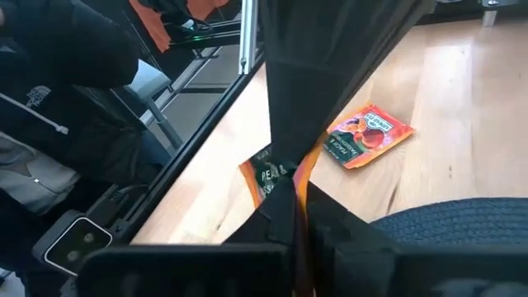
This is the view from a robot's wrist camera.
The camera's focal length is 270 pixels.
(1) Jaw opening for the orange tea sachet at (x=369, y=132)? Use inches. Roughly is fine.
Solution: 3 in
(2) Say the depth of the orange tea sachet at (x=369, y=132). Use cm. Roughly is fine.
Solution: 26 cm
